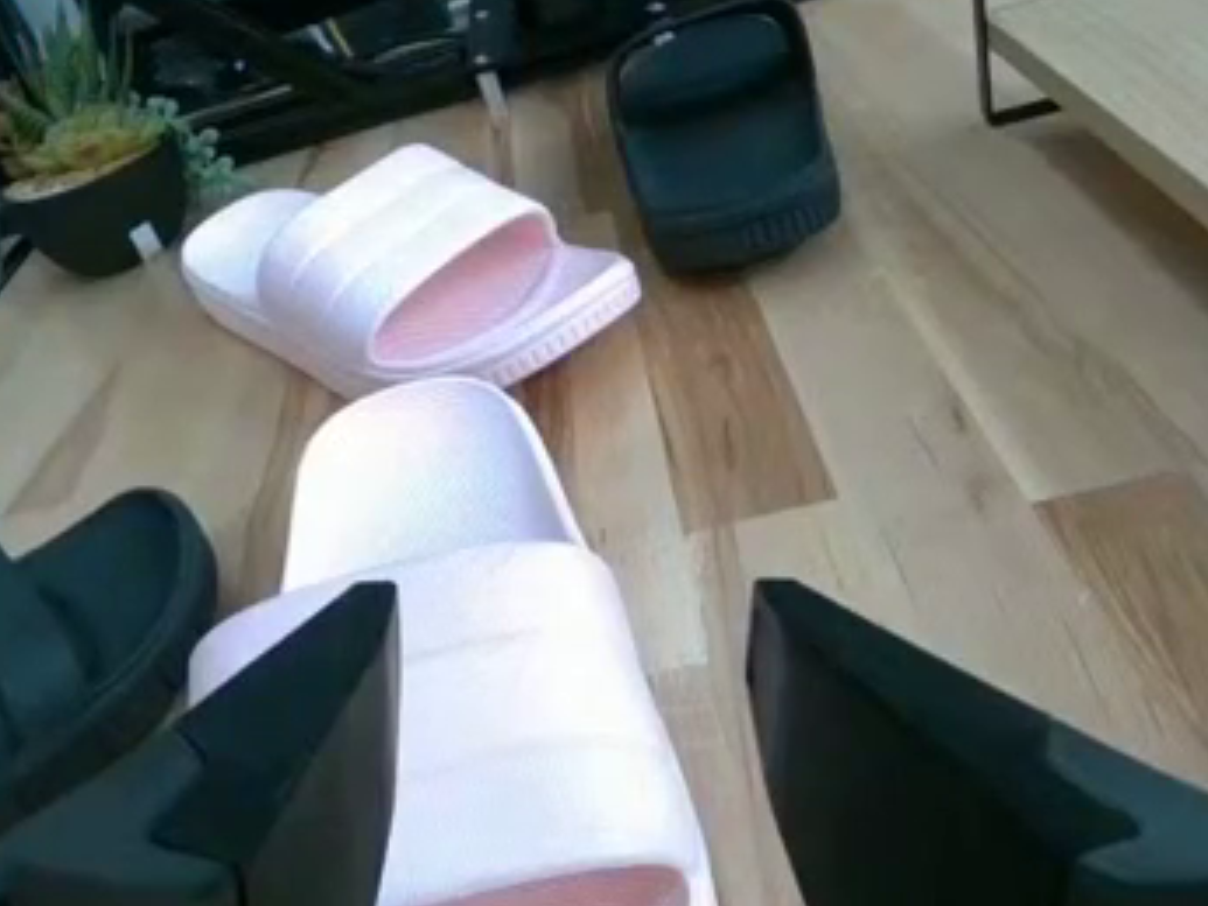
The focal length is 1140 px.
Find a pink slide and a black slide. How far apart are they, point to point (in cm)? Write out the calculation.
Pink slide: at (393, 278), depth ≈ 40.5 cm
Black slide: at (712, 78), depth ≈ 53.0 cm
Difference across the image ≈ 17.7 cm
Depth difference = 53.0 - 40.5 = 12.5 cm
Total distance = √(difference across the image² + depth difference²) = √(17.7² + 12.5²) = 21.7 cm
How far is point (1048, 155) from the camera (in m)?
0.434
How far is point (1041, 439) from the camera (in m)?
0.311
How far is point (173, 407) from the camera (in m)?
0.479
